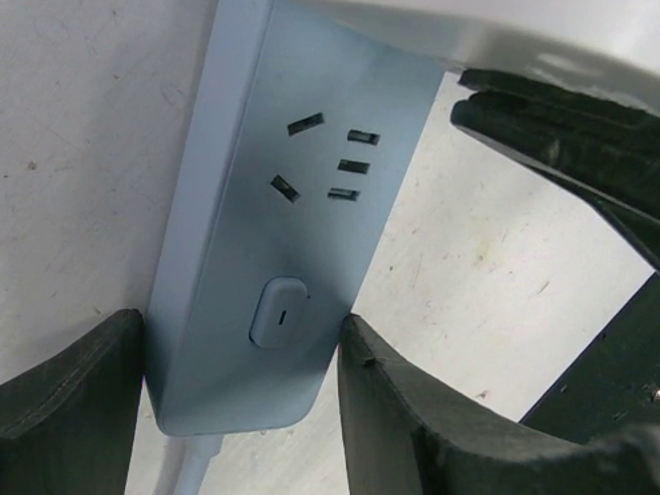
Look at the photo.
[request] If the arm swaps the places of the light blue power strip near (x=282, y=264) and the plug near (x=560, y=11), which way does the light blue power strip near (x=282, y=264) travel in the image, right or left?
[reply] right
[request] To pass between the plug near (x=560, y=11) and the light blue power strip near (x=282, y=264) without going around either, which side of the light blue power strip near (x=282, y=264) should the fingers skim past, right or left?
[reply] right
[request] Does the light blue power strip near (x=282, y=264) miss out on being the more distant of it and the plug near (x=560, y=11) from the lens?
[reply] no
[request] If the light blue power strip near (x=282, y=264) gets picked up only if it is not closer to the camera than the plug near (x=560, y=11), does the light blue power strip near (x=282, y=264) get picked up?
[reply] yes
